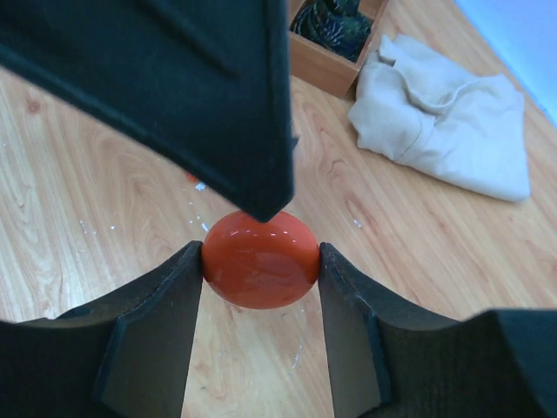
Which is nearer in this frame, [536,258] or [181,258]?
[181,258]

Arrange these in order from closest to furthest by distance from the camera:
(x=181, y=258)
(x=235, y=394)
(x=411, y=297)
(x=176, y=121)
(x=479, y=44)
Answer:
(x=176, y=121) → (x=181, y=258) → (x=235, y=394) → (x=411, y=297) → (x=479, y=44)

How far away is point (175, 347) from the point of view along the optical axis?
104mm

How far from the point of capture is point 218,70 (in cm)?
6.7

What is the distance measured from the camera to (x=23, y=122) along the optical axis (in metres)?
0.309

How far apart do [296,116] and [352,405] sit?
1.081 feet

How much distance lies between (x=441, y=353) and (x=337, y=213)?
0.988 feet

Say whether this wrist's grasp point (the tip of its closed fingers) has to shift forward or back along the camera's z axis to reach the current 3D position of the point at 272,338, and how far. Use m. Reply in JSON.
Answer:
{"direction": "forward", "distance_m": 0.139}

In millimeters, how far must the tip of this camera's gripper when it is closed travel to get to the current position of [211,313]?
160

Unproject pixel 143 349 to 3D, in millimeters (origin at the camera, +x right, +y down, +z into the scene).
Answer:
(-31, 33, 78)

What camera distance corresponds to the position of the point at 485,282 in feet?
1.161

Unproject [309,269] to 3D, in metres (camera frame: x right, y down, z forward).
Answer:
(0.013, 0.025, 0.133)

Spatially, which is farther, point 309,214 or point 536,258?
point 536,258

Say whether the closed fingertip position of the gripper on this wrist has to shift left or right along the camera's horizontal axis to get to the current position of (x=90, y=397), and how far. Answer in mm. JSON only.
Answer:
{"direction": "left", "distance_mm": 28}

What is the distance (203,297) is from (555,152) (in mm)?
489

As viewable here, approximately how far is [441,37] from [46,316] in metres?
0.578

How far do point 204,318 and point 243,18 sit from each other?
260 mm

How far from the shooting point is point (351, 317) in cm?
8.6

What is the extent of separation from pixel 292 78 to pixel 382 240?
0.211m

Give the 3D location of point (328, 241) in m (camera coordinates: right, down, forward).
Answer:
(0.051, 0.034, 0.332)

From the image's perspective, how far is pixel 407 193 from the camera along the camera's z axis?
37.3cm

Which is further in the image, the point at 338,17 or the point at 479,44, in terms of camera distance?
the point at 479,44

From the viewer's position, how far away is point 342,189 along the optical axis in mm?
357

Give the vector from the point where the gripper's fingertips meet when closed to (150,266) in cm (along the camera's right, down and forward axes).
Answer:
(-10.1, 3.1, 13.9)

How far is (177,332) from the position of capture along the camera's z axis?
106 mm

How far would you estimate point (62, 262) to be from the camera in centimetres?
27.4

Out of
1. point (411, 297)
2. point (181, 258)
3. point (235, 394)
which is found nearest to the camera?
point (181, 258)
